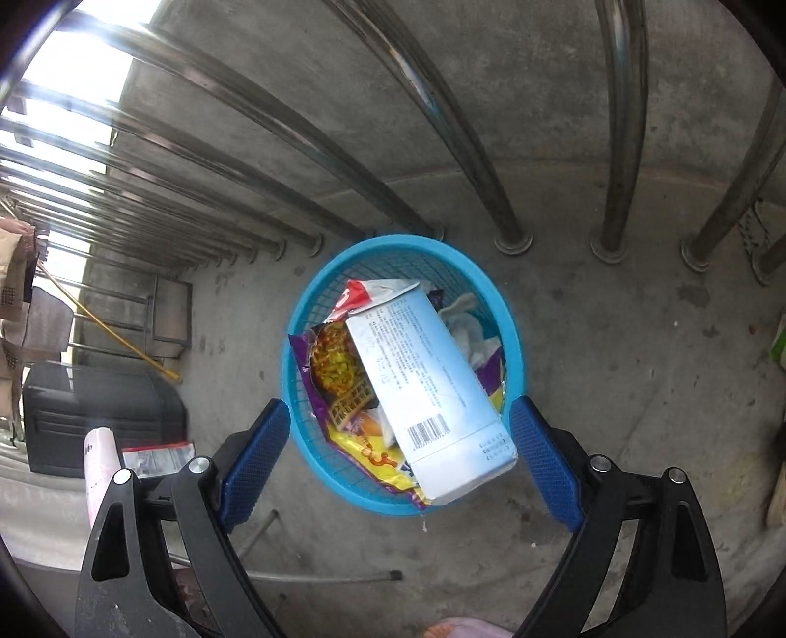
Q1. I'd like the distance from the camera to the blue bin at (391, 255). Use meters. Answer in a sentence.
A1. The camera sees the blue bin at (391, 255) at a depth of 0.261 m.

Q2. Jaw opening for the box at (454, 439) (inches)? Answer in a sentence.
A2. For the box at (454, 439), the width is 2.6 in.

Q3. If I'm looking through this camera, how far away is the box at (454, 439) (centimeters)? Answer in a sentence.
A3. Measured from the camera, the box at (454, 439) is 17.5 cm away.

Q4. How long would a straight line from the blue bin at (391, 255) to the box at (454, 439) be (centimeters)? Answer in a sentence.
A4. The direct distance between the blue bin at (391, 255) and the box at (454, 439) works out to 16.3 cm.

